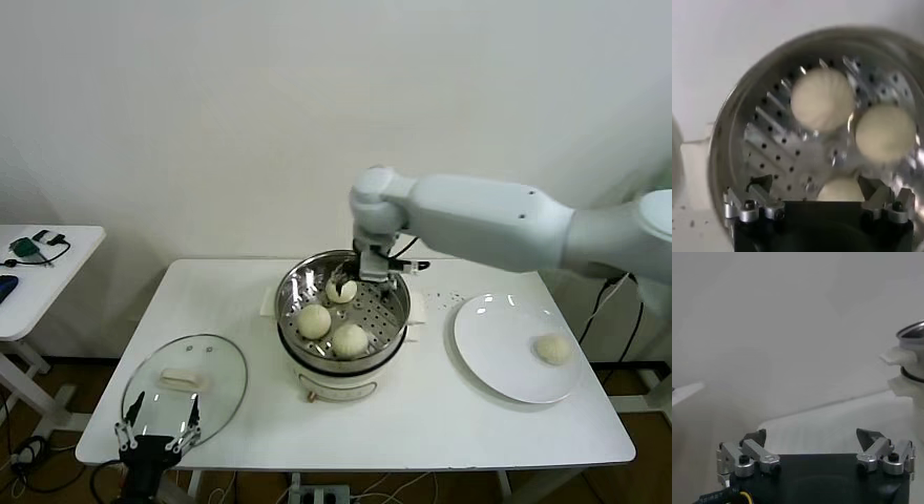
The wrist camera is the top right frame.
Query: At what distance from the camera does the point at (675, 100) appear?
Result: 31.4cm
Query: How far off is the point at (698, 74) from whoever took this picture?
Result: 30.4cm
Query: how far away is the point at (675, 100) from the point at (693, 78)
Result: 4.0cm
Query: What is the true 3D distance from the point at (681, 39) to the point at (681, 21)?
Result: 2.3cm
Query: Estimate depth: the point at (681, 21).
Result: 28.9cm
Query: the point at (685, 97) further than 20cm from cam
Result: yes
